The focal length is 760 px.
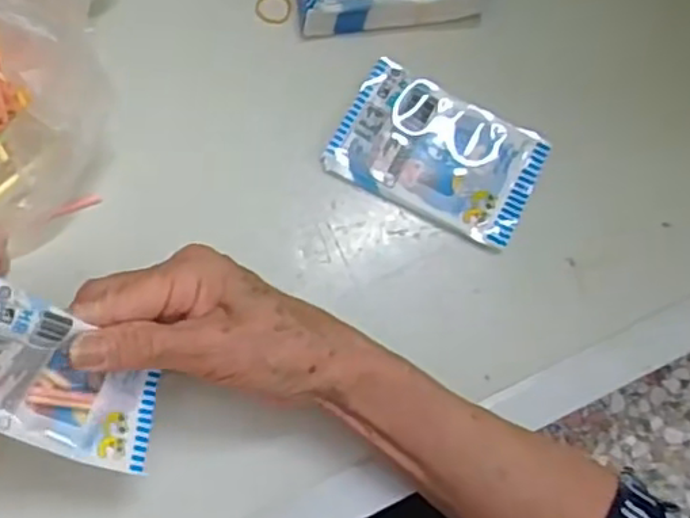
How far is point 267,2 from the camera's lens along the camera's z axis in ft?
1.447

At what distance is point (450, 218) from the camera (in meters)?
0.422

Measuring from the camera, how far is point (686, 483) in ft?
3.493

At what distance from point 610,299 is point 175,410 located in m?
0.238

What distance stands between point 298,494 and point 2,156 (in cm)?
23.0

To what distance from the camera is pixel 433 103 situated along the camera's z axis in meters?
0.442

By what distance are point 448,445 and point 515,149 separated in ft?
0.564

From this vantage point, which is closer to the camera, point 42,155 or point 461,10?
point 42,155

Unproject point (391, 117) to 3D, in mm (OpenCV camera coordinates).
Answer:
(24, -79, 430)

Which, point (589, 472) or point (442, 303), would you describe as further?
point (442, 303)

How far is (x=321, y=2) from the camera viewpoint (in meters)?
0.421

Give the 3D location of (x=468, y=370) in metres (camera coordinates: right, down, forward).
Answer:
(0.063, 0.059, 0.411)

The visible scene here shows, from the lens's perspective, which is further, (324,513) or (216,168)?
(216,168)

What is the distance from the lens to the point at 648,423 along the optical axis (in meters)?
1.081

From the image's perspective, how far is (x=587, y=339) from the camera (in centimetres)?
41.6

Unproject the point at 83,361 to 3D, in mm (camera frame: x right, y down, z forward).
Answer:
(-107, 42, 302)

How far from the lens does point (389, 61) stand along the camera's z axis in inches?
17.28

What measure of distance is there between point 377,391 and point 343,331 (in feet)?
0.101

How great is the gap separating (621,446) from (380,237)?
2.576 feet

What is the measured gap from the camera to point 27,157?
0.379 m

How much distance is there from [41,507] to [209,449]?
8.8 cm
